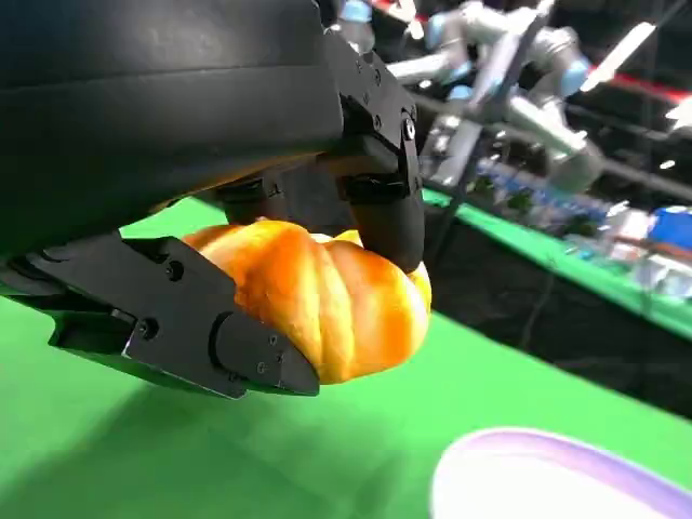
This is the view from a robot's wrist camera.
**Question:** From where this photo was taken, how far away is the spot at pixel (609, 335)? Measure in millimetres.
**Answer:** Estimated at 813 millimetres.

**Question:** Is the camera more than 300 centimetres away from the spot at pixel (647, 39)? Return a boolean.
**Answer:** True

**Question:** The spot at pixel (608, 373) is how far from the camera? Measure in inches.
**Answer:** Its depth is about 32.3 inches.

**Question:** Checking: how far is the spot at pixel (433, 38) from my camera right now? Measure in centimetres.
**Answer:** I'd say 166.8 centimetres.

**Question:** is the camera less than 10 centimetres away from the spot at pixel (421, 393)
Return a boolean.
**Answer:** False

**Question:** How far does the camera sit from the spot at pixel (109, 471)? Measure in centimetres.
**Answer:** The camera is 14.3 centimetres from the spot at pixel (109, 471).

